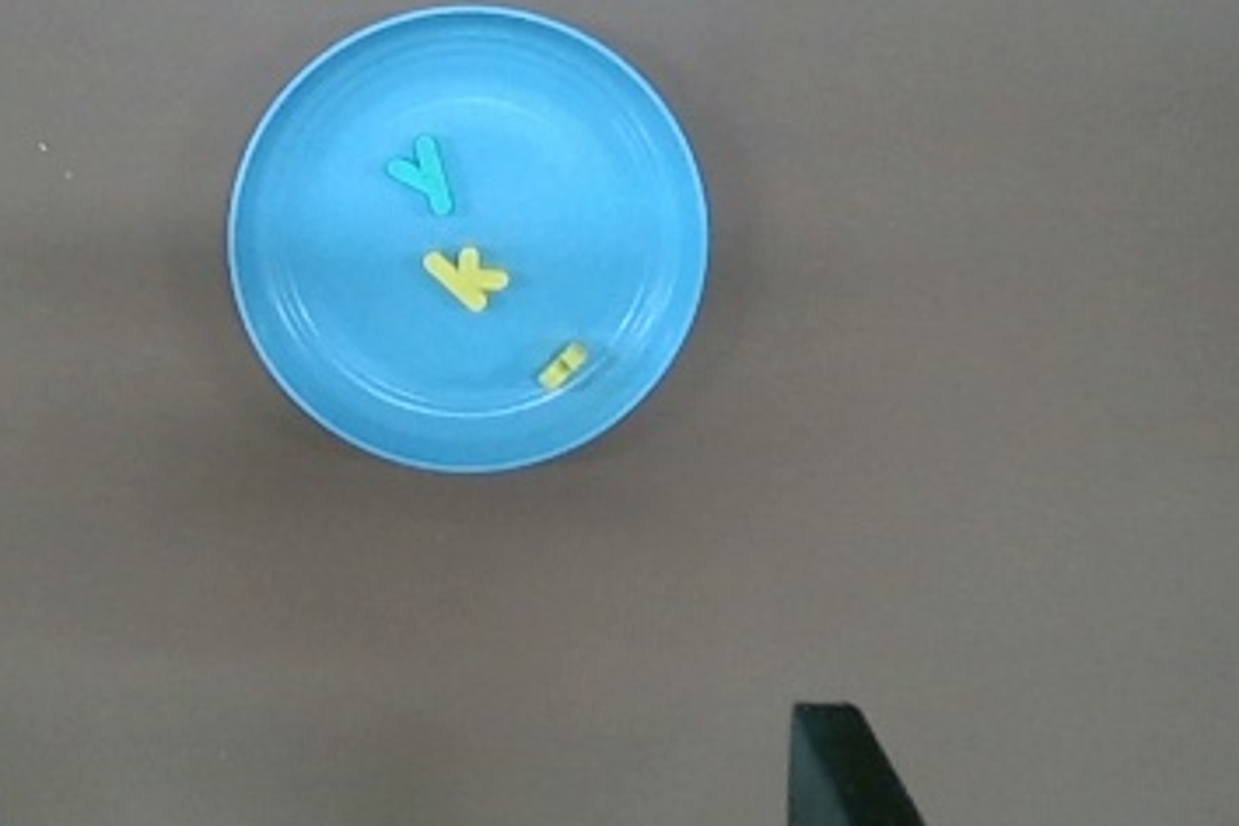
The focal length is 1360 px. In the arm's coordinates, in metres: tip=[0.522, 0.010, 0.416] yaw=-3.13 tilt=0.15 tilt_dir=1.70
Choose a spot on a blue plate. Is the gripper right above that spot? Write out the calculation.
Blue plate: at (463, 222)
Going straight down, the gripper lands at: (436, 141)
Error right in the picture ≈ 0.011 m
Error up in the picture ≈ -0.035 m
Picture right, in the arm's axes = (cos(yaw), sin(yaw)) = (cos(-3.13), sin(-3.13)) = (-1.000, -0.012)
Picture up, in the arm's axes = (-sin(yaw), cos(yaw)) = (0.012, -1.000)
Move = error right × picture right + error up × picture up = 0.011 × (-1.000, -0.012) + (-0.035) × (0.012, -1.000) = (-0.011, 0.035) m
Goal = tip + move = (0.522, 0.010) + (-0.011, 0.035) = (0.511, 0.045) m
Distance to move = √((-0.011)² + 0.035²) = 0.037 m
Lined up (within 0.02 m)? 0.037 ≥ 0.02, so no
